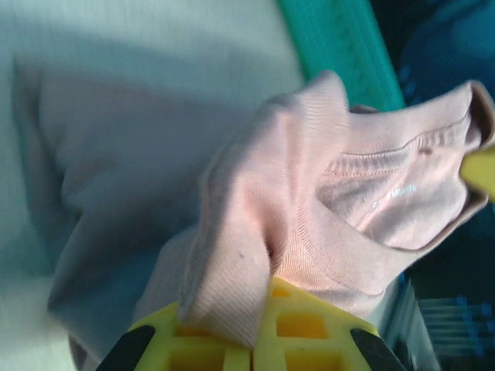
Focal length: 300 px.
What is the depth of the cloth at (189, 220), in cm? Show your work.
Real size ≈ 24.6 cm
Opposite edges: (33, 218), (456, 225)
Size in the image = sqrt((456 - 33)^2 + (225 - 218)^2) = 423 px
Distance from the camera = focal length * real size / size in the image = 300 * 24.6 / 423 = 17.4 cm
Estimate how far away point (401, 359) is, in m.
0.52
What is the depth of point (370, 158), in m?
0.14
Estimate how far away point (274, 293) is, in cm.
8.0
